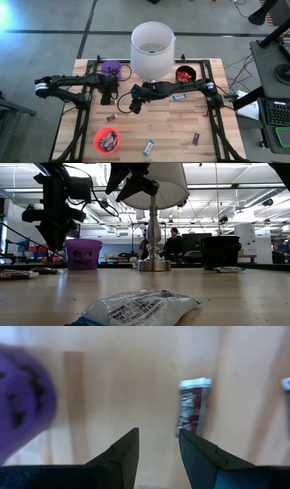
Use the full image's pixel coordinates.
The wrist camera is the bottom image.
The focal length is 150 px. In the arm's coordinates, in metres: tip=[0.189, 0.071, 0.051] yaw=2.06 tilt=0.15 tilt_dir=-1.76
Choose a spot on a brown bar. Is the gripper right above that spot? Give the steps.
Brown bar: at (191, 406)
Where the gripper would land: (161, 412)
Error right in the picture: about 0.030 m
Error up in the picture: about 0.010 m
Picture right, in the arm's axes = (cos(yaw), sin(yaw)) = (cos(2.06), sin(2.06)) = (-0.470, 0.883)
Picture up, in the arm's axes = (-sin(yaw), cos(yaw)) = (-0.883, -0.470)
Move = error right * picture right + error up * picture up = 0.030 * (-0.470, 0.883) + 0.010 * (-0.883, -0.470) = (-0.023, 0.022) m
Target = tip + move = (0.189, 0.071) + (-0.023, 0.022) = (0.166, 0.093) m
Distance to move = sqrt((-0.023)^2 + 0.022^2) = 0.032 m
Lined up (within 0.02 m)? 0.032 >= 0.02, so no
